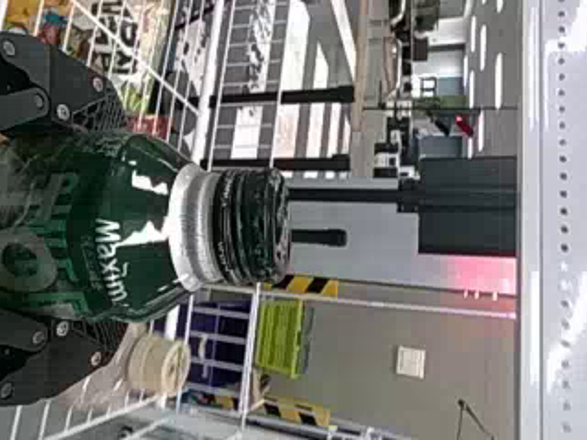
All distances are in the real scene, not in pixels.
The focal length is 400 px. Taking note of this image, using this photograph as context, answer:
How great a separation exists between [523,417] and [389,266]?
5.534ft

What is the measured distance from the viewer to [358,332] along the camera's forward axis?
1.967 metres

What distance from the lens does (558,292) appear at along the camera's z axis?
0.343 metres

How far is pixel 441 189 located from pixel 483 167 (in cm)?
17.3

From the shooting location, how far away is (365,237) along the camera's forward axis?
2052 millimetres

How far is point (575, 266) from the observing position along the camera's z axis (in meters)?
0.343

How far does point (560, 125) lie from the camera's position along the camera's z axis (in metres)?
0.369

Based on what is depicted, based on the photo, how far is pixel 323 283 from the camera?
2.075m

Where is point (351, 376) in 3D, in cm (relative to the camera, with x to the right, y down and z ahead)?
(27.6, 75.8, 193.6)

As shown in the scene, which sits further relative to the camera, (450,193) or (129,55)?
(450,193)

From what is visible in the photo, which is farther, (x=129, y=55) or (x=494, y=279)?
(x=494, y=279)

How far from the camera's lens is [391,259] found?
1998 mm

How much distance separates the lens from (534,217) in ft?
1.174

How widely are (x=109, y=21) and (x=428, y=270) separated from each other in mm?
1775

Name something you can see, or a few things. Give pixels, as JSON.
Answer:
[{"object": "green bottle", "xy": [134, 228]}, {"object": "cream-capped clear bottle", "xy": [158, 362]}]

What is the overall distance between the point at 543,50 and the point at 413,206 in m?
0.925

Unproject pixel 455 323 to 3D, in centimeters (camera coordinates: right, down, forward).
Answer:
(74.1, 47.5, 185.0)

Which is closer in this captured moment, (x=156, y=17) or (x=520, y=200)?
(x=520, y=200)
